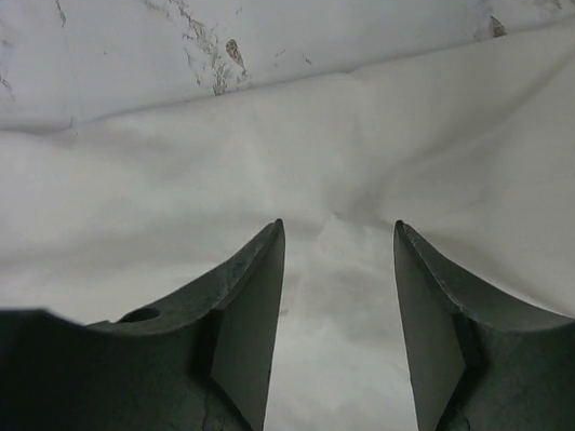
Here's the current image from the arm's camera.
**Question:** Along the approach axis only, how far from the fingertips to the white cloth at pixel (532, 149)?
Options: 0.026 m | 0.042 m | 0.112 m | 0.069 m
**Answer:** 0.042 m

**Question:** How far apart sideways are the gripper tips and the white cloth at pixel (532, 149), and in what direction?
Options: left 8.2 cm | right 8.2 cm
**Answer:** right 8.2 cm

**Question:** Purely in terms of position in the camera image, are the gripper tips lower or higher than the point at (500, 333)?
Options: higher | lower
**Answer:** higher

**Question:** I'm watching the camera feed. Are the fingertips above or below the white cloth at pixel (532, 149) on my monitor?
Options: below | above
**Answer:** below

